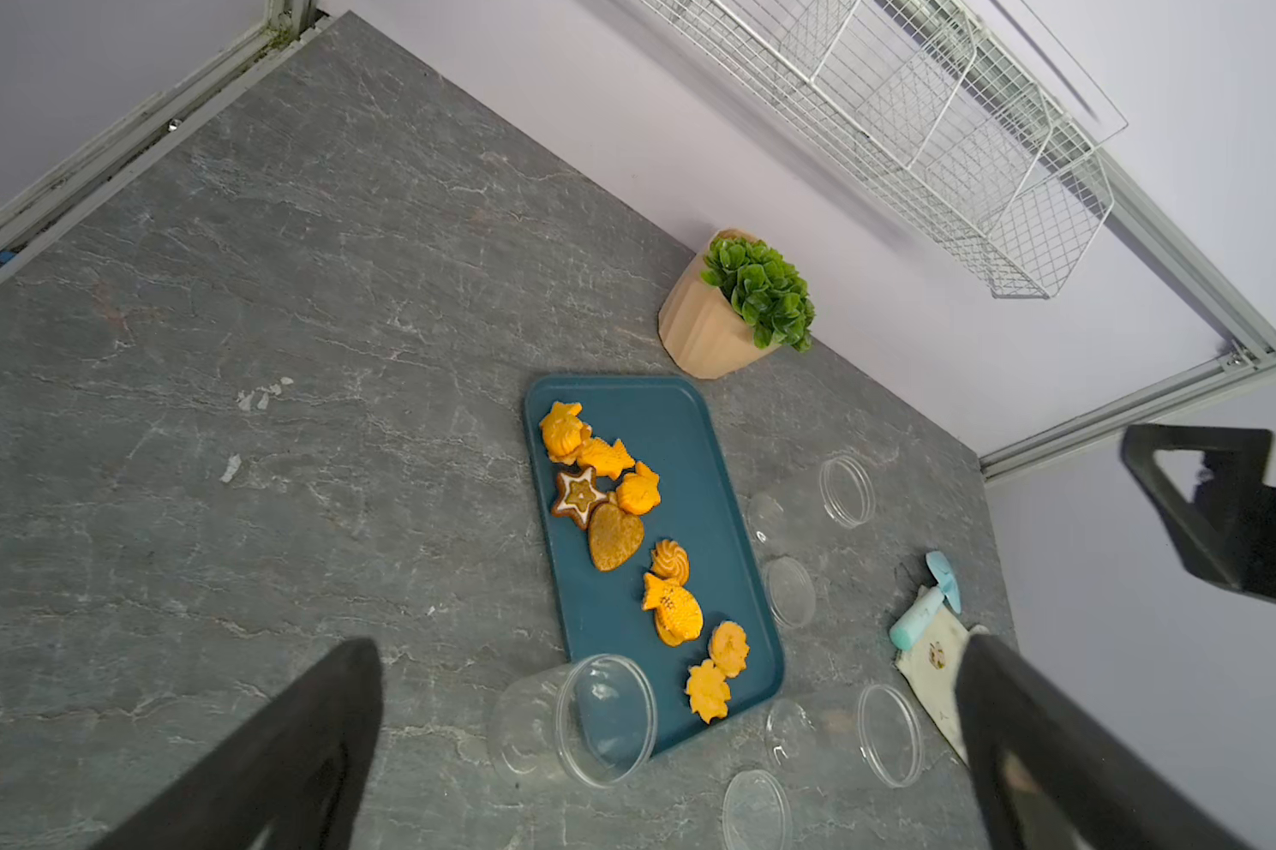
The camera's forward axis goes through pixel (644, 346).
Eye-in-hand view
> Measured from the camera, what are the coordinates of the potted plant along x right, y down, z forward? Please use cm.
(7.9, -3.0, 55.9)
